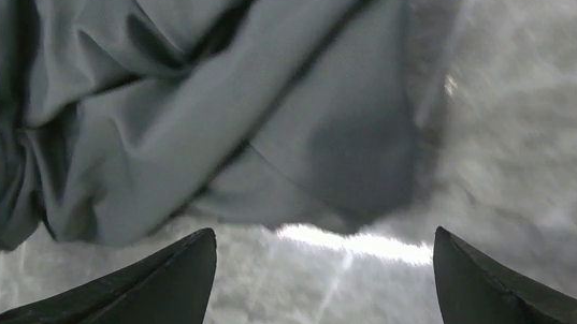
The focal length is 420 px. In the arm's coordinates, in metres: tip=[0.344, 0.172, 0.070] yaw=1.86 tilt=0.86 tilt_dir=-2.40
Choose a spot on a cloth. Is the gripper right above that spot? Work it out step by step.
Cloth: at (215, 74)
Where the gripper would land: (360, 223)
Error right in the picture ≈ -0.056 m
Error up in the picture ≈ 0.061 m
Picture right, in the arm's axes = (cos(yaw), sin(yaw)) = (cos(1.86), sin(1.86)) = (-0.285, 0.958)
Picture up, in the arm's axes = (-sin(yaw), cos(yaw)) = (-0.958, -0.285)
Move = error right × picture right + error up × picture up = -0.056 × (-0.285, 0.958) + 0.061 × (-0.958, -0.285) = (-0.042, -0.071) m
Target = tip + move = (0.344, 0.172) + (-0.042, -0.071) = (0.302, 0.101) m
Distance to move = √((-0.042)² + (-0.071)²) = 0.082 m
Lined up (within 0.02 m)? 0.082 ≥ 0.02, so no
